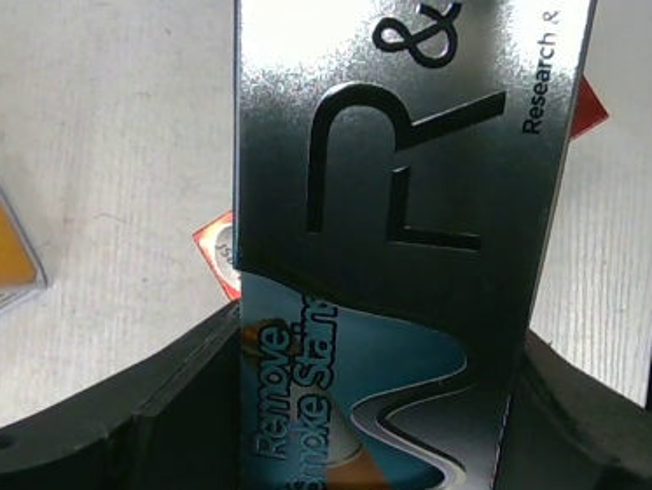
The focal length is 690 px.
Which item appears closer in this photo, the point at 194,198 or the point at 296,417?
the point at 296,417

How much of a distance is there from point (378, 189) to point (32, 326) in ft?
1.122

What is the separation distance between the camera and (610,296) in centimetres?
33.9

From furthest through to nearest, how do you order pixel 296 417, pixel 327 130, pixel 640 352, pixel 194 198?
1. pixel 194 198
2. pixel 640 352
3. pixel 296 417
4. pixel 327 130

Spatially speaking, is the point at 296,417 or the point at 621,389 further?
the point at 621,389

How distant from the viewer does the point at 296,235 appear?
10.4 centimetres

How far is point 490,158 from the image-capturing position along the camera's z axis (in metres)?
0.094

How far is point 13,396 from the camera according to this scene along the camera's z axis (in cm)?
39.6

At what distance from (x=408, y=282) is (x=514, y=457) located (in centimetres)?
3.5

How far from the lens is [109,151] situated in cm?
38.1

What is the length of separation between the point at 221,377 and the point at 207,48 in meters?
0.287

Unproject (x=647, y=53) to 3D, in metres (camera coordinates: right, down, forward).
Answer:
(0.162, -0.097, 0.331)

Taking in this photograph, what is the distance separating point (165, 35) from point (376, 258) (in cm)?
30.6

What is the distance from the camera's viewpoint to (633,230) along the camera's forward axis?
0.336m

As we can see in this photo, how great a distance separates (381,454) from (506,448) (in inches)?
0.85

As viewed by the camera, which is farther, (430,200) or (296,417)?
(296,417)

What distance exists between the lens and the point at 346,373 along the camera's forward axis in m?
0.114

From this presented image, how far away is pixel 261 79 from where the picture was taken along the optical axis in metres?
0.095

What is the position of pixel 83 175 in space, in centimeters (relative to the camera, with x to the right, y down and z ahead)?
(-13.0, -3.7, 38.4)

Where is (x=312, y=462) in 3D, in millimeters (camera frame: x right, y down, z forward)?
(-2, 39, 123)

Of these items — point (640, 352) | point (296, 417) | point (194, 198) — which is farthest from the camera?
point (194, 198)

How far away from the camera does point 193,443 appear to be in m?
0.101

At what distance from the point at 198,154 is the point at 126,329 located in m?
0.102
